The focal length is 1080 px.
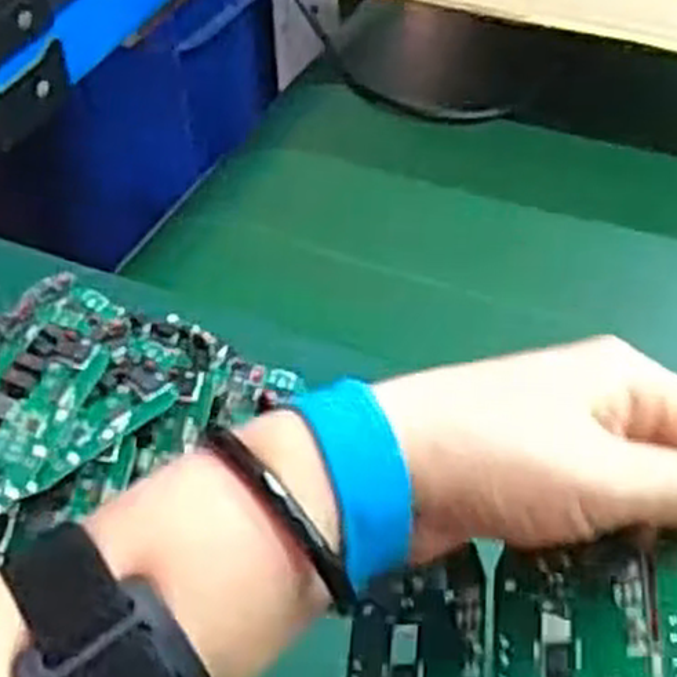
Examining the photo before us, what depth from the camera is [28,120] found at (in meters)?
0.64

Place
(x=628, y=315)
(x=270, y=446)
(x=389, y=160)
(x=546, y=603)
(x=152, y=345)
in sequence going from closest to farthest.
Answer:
1. (x=270, y=446)
2. (x=546, y=603)
3. (x=152, y=345)
4. (x=628, y=315)
5. (x=389, y=160)

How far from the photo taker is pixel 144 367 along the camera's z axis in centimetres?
45.4

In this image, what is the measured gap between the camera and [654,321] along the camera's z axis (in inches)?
23.07

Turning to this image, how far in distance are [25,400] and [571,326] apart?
313 millimetres

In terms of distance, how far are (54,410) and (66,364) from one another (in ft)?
0.07

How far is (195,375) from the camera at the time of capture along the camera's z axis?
46.1cm

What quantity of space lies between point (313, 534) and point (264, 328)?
0.36 m

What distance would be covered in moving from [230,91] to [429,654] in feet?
2.25

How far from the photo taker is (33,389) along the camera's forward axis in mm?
424

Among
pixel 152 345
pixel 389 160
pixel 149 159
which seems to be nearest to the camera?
pixel 152 345

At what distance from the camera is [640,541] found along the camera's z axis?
31.1cm

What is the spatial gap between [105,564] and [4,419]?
0.569 ft

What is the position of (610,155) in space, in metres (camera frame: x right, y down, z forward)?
(0.165, -0.111, 0.646)

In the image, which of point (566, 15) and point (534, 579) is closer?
point (534, 579)

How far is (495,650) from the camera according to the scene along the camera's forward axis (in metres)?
0.31

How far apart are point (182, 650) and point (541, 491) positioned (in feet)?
0.32

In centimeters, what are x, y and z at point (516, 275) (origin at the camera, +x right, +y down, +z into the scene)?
(10.2, -3.7, 61.6)

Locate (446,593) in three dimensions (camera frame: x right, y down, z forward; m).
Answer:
(0.033, 0.078, 0.336)

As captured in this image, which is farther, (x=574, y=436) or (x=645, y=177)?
(x=645, y=177)

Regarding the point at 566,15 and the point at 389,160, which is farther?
the point at 389,160

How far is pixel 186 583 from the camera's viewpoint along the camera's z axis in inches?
10.23

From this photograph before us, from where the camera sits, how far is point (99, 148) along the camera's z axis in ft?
2.93
